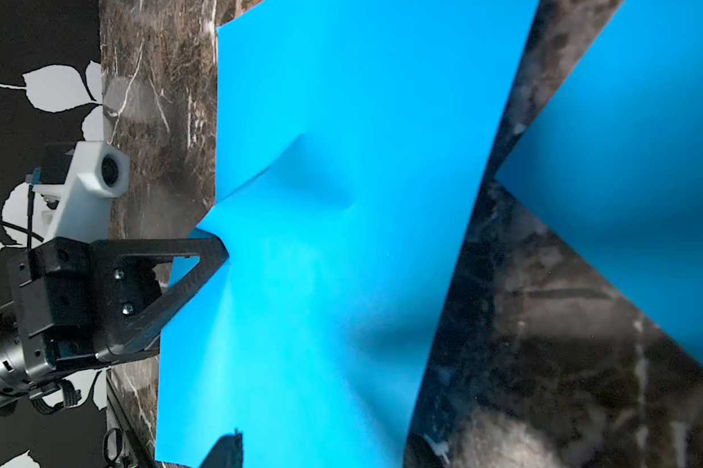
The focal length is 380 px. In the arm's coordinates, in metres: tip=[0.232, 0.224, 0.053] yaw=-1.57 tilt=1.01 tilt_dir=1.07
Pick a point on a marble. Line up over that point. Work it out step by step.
Marble: pixel (601, 451)
Where the gripper would land: (435, 394)
Offset right in the image ≈ 0.044 m
Offset up in the image ≈ 0.004 m
Image right, in the arm's axes = (cos(yaw), sin(yaw)) = (cos(-1.57), sin(-1.57)) = (0.001, -1.000)
Image up, in the arm's axes = (-sin(yaw), cos(yaw)) = (1.000, 0.001)
Move = offset right · image right + offset up · image up = 0.044 · (0.001, -1.000) + 0.004 · (1.000, 0.001) = (0.004, -0.044) m
Goal = tip + move = (0.232, 0.224) + (0.004, -0.044) = (0.236, 0.180) m
Length of the move = √(0.004² + (-0.044)²) = 0.044 m
Lined up before moving (within 0.02 m)? 0.044 ≥ 0.02, so no
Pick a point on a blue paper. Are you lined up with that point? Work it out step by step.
Blue paper: pixel (691, 158)
Where the gripper would land: (435, 394)
Offset right in the image ≈ 0.056 m
Offset up in the image ≈ 0.065 m
Image right, in the arm's axes = (cos(yaw), sin(yaw)) = (cos(-1.57), sin(-1.57)) = (0.001, -1.000)
Image up, in the arm's axes = (-sin(yaw), cos(yaw)) = (1.000, 0.001)
Move = offset right · image right + offset up · image up = 0.056 · (0.001, -1.000) + 0.065 · (1.000, 0.001) = (0.065, -0.056) m
Goal = tip + move = (0.232, 0.224) + (0.065, -0.056) = (0.297, 0.168) m
Length of the move = √(0.065² + (-0.056)²) = 0.086 m
Lined up (within 0.02 m)? 0.086 ≥ 0.02, so no
